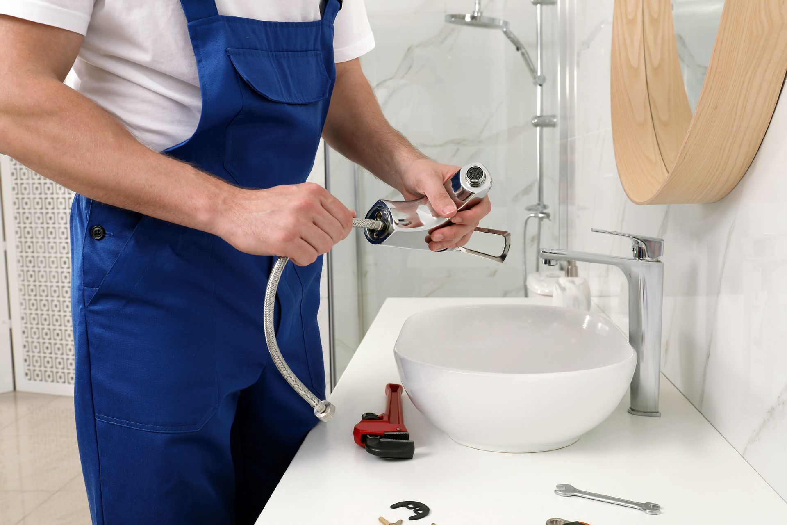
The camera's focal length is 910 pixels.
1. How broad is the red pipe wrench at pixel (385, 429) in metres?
0.08 m
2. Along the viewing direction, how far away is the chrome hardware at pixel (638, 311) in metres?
1.49 m
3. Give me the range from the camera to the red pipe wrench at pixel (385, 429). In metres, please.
1.40 m
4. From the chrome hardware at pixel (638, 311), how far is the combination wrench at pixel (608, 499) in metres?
0.37 m
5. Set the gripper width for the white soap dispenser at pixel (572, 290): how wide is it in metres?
0.08 m
